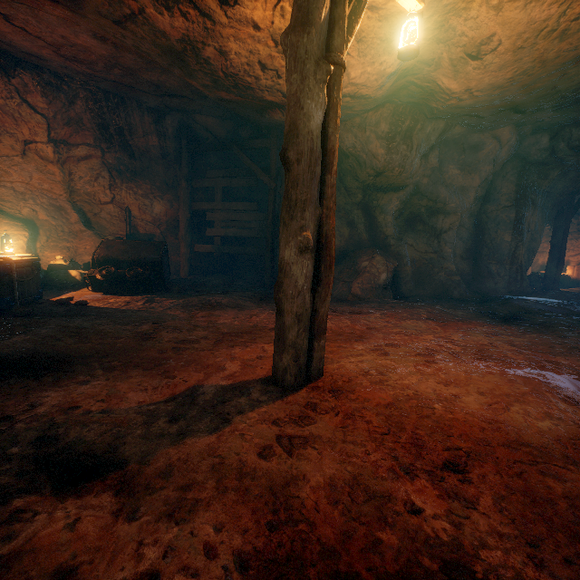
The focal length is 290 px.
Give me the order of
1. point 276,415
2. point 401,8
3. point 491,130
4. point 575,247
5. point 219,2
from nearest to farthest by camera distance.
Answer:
point 276,415, point 219,2, point 401,8, point 491,130, point 575,247

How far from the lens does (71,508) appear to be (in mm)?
1356

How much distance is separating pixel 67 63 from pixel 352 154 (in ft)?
23.6

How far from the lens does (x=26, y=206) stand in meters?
8.29

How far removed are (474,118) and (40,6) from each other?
8.90 metres

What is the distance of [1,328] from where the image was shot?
3.70 m

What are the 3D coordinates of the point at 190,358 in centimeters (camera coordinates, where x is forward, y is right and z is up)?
(334, -114, -79)

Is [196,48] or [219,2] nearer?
[219,2]

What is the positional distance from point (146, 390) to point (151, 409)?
1.19 ft

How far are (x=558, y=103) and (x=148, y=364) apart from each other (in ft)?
33.0

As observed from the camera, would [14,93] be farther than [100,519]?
Yes

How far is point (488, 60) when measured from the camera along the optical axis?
4.87m

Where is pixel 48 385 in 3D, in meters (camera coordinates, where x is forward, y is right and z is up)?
(2.62, -2.18, -0.86)

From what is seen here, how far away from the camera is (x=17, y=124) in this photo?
735 cm

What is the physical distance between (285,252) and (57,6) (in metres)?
5.09

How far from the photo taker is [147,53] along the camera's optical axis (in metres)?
5.04

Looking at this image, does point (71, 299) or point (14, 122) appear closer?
point (71, 299)

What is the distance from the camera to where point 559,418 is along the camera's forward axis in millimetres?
2299

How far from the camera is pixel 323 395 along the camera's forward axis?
2.64m

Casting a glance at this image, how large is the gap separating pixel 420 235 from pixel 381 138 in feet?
12.1

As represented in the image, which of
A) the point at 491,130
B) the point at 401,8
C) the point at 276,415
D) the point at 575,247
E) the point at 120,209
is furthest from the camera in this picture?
the point at 575,247

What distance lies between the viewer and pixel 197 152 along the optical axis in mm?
9695

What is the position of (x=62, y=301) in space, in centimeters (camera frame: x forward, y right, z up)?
(557, -436, -22)
